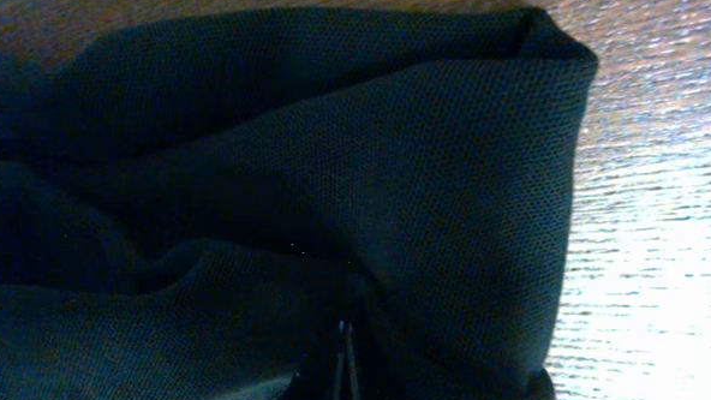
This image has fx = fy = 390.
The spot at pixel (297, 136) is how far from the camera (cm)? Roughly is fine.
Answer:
roughly 8cm
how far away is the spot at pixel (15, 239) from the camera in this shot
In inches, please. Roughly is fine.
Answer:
roughly 4in
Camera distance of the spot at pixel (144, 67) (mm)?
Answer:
roughly 93mm
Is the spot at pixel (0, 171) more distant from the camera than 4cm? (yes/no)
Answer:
yes
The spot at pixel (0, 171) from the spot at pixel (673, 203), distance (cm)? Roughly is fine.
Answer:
roughly 16cm
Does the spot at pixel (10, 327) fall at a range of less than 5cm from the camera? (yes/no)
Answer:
no
